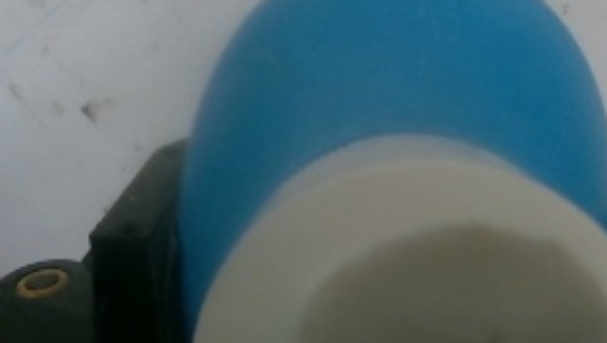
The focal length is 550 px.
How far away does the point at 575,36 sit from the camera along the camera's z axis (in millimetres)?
208

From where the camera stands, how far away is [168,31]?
0.721 ft

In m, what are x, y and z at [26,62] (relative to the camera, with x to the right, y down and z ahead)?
(-0.115, -0.045, 0.227)

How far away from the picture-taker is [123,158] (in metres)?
0.233

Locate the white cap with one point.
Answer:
[425,321]

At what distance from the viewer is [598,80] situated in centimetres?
21.1

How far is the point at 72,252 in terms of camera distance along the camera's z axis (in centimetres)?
24.3

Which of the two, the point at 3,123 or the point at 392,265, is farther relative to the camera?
the point at 3,123

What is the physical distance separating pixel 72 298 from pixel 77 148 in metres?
0.179

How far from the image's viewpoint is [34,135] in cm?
23.3

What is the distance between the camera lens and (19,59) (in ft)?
0.744

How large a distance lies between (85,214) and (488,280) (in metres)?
0.215

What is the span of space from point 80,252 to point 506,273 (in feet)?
0.730

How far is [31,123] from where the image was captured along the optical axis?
0.232 meters

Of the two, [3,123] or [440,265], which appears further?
[3,123]

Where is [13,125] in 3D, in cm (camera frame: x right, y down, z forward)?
(-12.2, -2.0, 23.3)
